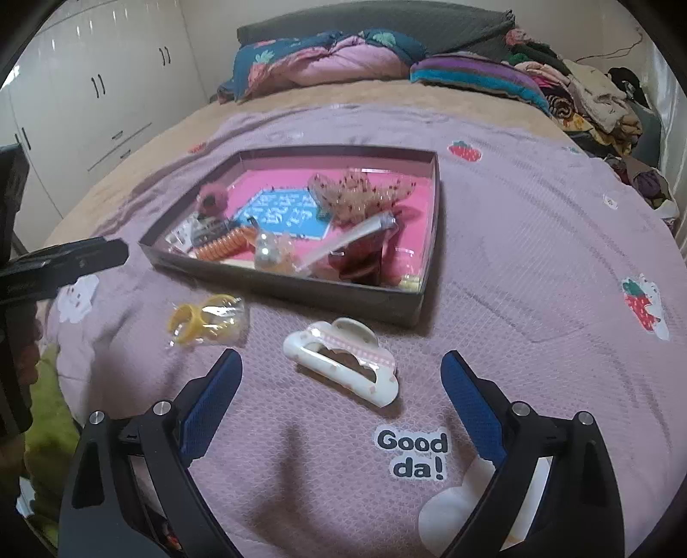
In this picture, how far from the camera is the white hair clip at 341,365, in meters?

0.149m

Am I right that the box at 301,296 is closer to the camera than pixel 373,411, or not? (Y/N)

N

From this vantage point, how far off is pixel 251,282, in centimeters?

19.6cm

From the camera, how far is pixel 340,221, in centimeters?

25.0cm

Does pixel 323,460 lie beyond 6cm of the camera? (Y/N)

Y

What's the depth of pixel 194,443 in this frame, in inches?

2.5in

